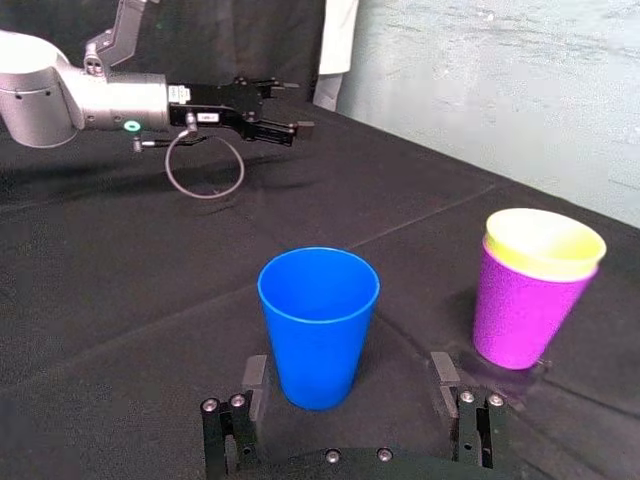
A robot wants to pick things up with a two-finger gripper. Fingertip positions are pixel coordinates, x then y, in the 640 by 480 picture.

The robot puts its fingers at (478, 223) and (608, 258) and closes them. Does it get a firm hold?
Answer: No

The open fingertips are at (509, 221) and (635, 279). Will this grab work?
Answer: No

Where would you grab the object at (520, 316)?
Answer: [[461, 247], [606, 295]]

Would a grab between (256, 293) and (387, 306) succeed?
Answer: Yes

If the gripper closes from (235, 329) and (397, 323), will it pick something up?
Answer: Yes

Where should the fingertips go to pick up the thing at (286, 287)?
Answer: [[243, 319], [391, 323]]

